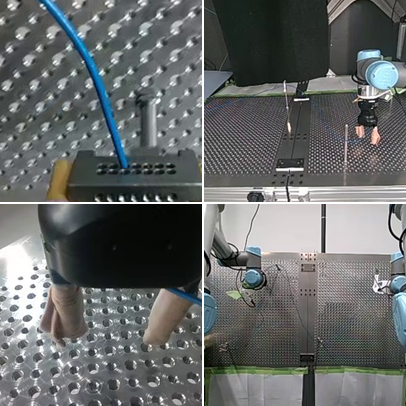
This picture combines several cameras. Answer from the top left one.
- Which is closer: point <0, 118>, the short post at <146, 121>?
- I'd say the short post at <146, 121>.
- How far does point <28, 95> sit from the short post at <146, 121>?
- Somewhere around 92 millimetres.
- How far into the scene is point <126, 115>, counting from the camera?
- Estimated at 288 millimetres.
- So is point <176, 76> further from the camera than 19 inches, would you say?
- No
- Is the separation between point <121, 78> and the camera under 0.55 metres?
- Yes
